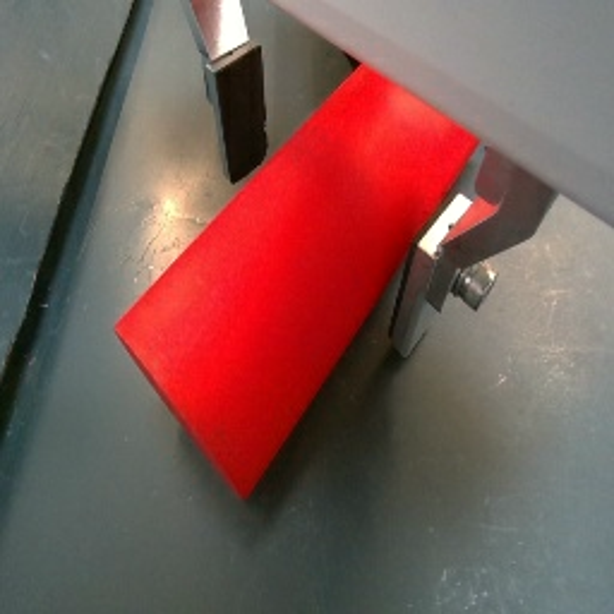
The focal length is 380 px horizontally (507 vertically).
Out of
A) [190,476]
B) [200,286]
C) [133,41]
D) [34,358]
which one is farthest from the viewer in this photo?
[133,41]

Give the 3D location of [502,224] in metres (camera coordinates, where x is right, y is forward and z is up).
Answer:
(0.050, 0.092, 0.015)

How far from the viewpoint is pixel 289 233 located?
0.336 ft

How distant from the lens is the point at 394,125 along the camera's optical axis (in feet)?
0.395

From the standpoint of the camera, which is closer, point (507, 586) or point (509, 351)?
point (507, 586)

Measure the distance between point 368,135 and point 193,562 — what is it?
4.36 inches

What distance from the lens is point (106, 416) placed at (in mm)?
130

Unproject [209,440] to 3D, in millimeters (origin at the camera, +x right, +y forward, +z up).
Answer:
(-21, 88, -24)

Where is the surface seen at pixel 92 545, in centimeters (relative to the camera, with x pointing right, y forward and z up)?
(-6.3, 11.3, -5.5)

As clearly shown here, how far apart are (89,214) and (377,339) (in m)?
0.138

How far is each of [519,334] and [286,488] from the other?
0.092 metres

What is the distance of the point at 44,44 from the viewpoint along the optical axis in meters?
0.183

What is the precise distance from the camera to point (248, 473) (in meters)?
0.093

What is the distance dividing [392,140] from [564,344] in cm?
8.2

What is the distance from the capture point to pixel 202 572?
10.8cm

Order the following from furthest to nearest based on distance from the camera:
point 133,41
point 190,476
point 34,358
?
point 133,41
point 34,358
point 190,476

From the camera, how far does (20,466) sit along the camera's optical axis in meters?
0.125

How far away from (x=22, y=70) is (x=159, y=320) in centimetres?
14.7

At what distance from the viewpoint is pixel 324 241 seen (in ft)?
0.342

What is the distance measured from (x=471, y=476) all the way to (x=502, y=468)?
0.033ft

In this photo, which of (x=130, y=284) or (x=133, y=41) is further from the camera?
(x=133, y=41)

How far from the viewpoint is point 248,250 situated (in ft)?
0.326

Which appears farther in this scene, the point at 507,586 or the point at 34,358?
the point at 34,358
